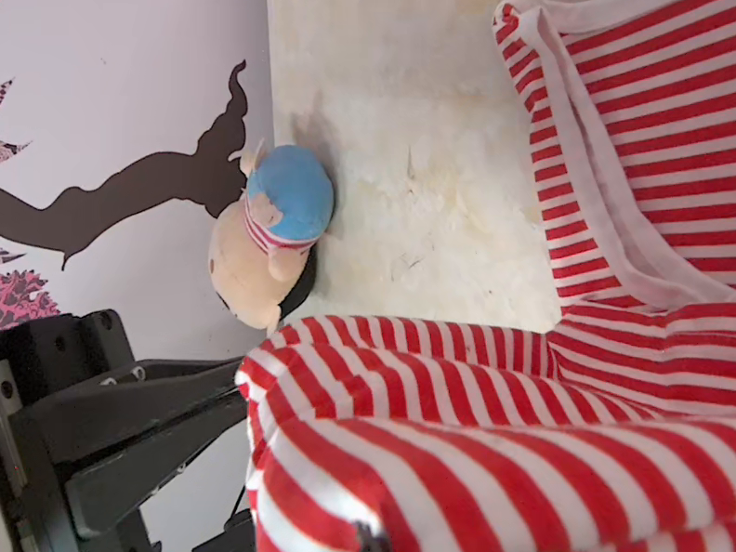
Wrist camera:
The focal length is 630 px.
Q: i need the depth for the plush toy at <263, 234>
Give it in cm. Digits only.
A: 54.3
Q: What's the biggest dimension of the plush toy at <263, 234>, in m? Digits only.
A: 0.157
